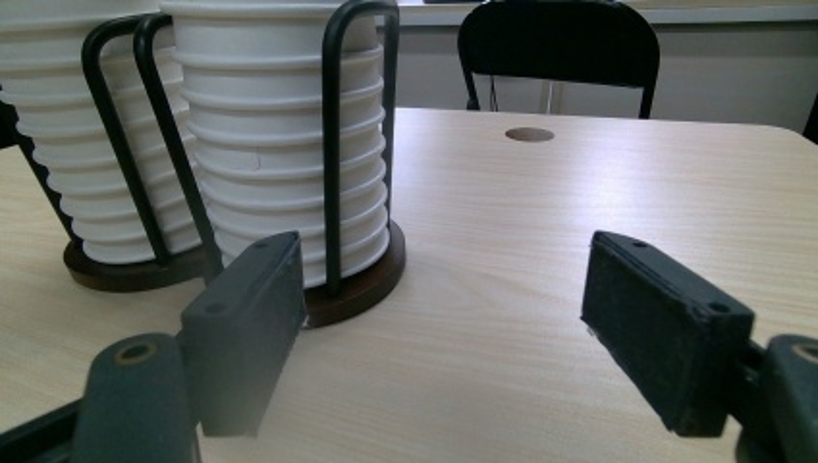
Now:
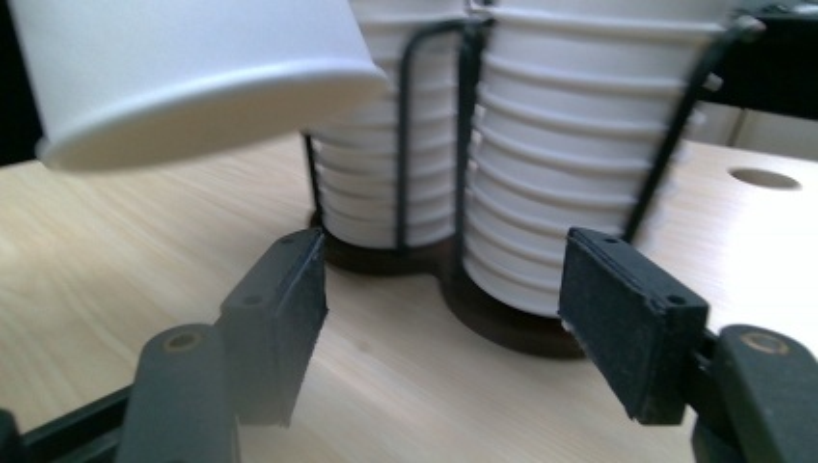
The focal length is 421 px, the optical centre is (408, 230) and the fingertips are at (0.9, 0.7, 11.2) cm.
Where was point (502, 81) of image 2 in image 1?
[187, 74]
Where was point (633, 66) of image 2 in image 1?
[282, 45]
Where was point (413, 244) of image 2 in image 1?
[174, 250]
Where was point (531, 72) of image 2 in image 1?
[207, 61]
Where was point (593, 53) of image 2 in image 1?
[248, 37]
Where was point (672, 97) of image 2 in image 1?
[323, 69]
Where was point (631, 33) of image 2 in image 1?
[270, 15]
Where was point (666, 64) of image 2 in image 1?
[308, 40]
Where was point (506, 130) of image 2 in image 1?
[206, 121]
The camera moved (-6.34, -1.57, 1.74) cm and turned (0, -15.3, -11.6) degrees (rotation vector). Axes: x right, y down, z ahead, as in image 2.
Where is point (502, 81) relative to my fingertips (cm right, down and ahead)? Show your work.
Match in image 1: (187, 74)
Lens distortion: small
Corrected for the turn = (187, 74) rotated by (0, 15.3, 11.6) degrees = (346, 60)
Parallax in x = 346 - 502 = -156 px
Pixels from centre = 346 - 408 = -62 px
Depth = (focal length × move right - pixels from centre × move ahead) / parallax = (421 × (-6.34) - (-62) × 1.74) / (-156) = (-2669.14 - (-107.88)) / (-156) = -2561.26 / (-156) = 16.4 cm
Right of the camera = (x - centre x) × depth / focal length = (502 - 408) × 16.4 / 421 = 3.7 cm
Down from the camera = (y - centre y) × depth / focal length = (81 - 230) × 16.4 / 421 = -5.8 cm
Offset = (right, down, depth) - fingertips = (3.7, -5.8, 16.4) - (0.9, 0.7, 11.2) = (2.8, -6.5, 5.2) cm
Between the fingers? no
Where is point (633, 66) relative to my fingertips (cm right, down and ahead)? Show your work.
Match in image 1: (282, 45)
Lens distortion: small
Corrected for the turn = (282, 45) rotated by (0, 15.3, 11.6) degrees = (435, 41)
Parallax in x = 435 - 633 = -198 px
Pixels from centre = 435 - 408 = 27 px
Depth = (focal length × move right - pixels from centre × move ahead) / parallax = (421 × (-6.34) - 27 × 1.74) / (-198) = (-2669.14 - 46.98) / (-198) = -2716.12 / (-198) = 13.7 cm
Right of the camera = (x - centre x) × depth / focal length = (633 - 408) × 13.7 / 421 = 7.3 cm
Down from the camera = (y - centre y) × depth / focal length = (66 - 230) × 13.7 / 421 = -5.3 cm
Offset = (right, down, depth) - fingertips = (7.3, -5.3, 13.7) - (0.9, 0.7, 11.2) = (6.4, -6.0, 2.5) cm
Between the fingers? no
